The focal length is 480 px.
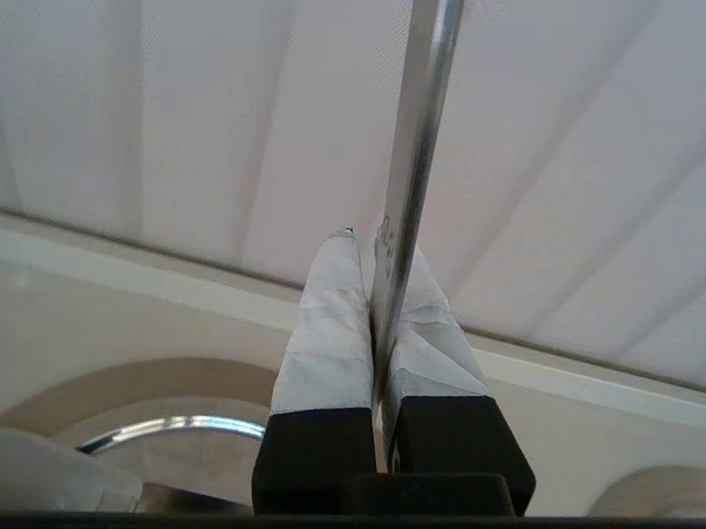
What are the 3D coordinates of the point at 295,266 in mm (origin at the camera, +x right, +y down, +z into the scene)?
(-44, 1, 356)

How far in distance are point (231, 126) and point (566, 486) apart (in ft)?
1.090

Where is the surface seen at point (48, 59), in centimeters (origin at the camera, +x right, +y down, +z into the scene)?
(-17.3, -11.7, 26.0)

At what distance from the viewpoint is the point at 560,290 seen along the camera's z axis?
35.2 centimetres

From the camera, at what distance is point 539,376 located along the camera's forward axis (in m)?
0.391

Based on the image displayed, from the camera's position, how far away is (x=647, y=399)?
399 millimetres

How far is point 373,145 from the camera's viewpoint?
0.931 feet

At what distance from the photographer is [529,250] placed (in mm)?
329

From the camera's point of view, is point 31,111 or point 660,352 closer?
point 31,111

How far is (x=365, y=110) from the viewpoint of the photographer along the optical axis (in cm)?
27.0

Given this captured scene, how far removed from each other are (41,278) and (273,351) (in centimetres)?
17.4

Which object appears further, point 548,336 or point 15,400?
point 548,336

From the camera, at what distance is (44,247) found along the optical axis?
12.85 inches

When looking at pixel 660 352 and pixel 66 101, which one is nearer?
pixel 66 101

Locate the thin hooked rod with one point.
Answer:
(415,148)

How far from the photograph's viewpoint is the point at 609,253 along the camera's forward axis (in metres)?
0.326

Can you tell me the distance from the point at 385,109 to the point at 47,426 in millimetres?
266

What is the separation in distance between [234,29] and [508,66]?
14.2 centimetres
